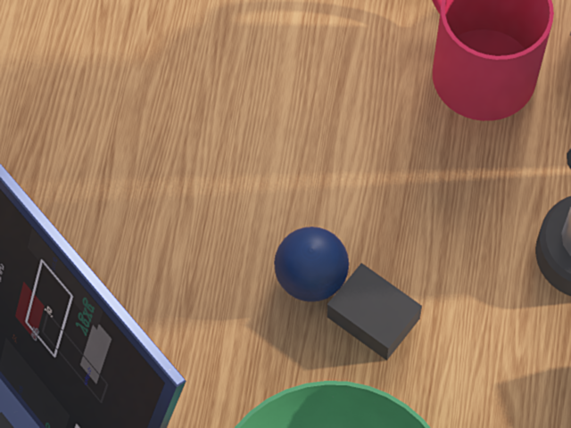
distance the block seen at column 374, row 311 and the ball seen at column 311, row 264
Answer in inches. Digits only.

2.4

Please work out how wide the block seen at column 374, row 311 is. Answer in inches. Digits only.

2.4

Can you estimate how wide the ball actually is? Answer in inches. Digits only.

2.2

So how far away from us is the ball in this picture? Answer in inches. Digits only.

46.8

